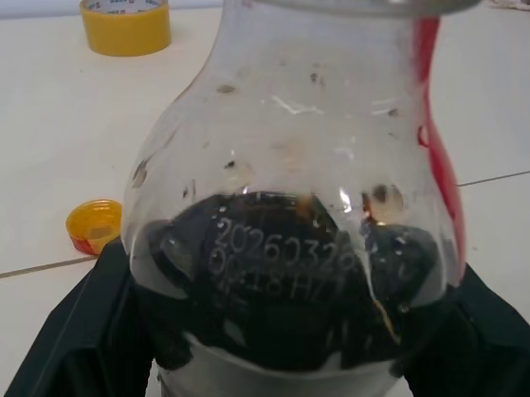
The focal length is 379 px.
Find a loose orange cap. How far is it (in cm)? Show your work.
Position in the image: (93, 225)
Edge pixels: (73, 244), (117, 201)
Span in pixels = sqrt((117 - 73)^2 + (244 - 201)^2) = 62 px
True span: about 3.0 cm
Distance from the camera = focal length * true span / span in pixels = 379 * 3.0 / 62 = 18.3 cm
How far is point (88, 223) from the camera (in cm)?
19.0
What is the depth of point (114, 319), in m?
0.062
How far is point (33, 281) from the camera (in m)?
0.174
